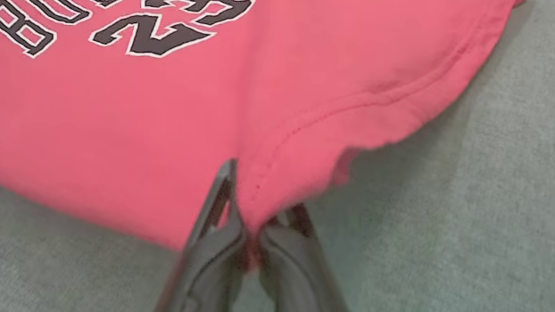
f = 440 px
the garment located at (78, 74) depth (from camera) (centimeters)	21.4
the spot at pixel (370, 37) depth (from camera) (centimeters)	21.8
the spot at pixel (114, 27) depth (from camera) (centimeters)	24.5
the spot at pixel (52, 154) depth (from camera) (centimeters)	17.7
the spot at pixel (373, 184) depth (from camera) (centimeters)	19.7
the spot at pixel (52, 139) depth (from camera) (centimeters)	18.2
